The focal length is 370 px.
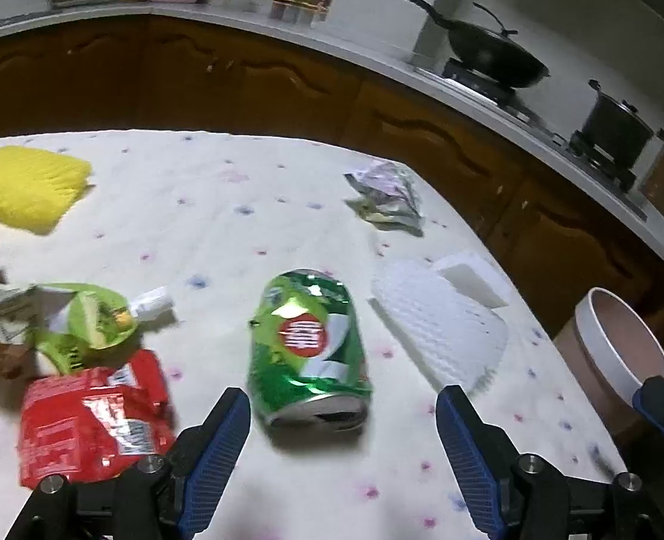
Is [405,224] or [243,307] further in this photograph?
[405,224]

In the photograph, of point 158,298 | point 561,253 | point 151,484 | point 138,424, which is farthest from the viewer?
point 561,253

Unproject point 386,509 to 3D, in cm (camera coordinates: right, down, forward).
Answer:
(2.9, 12.8, 16.5)

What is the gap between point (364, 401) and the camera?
170mm

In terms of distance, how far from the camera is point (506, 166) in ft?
2.497

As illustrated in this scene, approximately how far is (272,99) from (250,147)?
629 mm

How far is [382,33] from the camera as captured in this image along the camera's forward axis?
1009 mm

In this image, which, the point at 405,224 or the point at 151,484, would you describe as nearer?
the point at 151,484

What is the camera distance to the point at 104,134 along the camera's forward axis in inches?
14.53

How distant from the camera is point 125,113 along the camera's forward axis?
1.175 metres

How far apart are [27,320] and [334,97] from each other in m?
0.895

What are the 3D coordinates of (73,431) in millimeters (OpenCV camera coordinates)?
(-107, 64, 113)

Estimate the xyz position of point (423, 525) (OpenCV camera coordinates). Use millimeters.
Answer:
(50, 139, 161)

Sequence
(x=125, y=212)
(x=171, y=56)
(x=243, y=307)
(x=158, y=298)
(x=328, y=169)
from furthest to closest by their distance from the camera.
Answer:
1. (x=171, y=56)
2. (x=328, y=169)
3. (x=125, y=212)
4. (x=243, y=307)
5. (x=158, y=298)

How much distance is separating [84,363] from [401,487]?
0.190m

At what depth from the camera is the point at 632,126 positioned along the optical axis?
70.8 cm

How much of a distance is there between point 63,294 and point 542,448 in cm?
33.4

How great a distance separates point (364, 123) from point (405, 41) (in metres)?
0.402

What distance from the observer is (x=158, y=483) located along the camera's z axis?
60 millimetres

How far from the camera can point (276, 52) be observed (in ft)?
2.941

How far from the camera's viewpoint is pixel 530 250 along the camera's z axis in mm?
816

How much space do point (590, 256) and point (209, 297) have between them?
2.864 feet

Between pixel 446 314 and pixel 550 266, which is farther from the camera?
pixel 550 266
